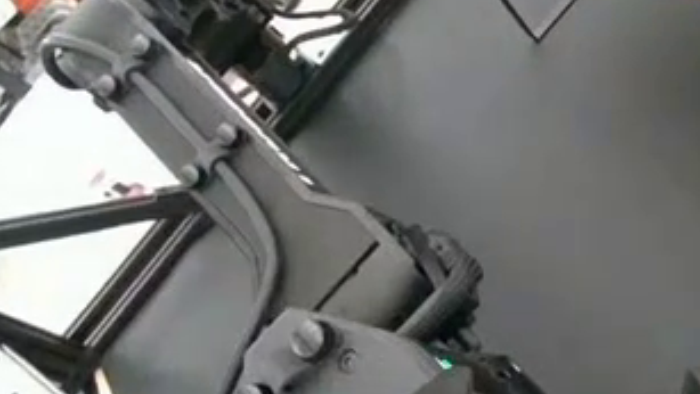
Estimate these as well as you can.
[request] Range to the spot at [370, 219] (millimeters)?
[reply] roughly 285 millimeters
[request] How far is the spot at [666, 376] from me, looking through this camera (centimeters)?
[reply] roughly 35.6 centimeters
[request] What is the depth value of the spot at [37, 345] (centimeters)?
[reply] roughly 77.3 centimeters
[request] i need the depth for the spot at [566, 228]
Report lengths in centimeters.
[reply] roughly 45.5 centimeters
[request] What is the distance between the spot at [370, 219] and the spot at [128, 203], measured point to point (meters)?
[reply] roughly 0.515 meters
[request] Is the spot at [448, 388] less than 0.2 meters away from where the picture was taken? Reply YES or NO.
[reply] YES
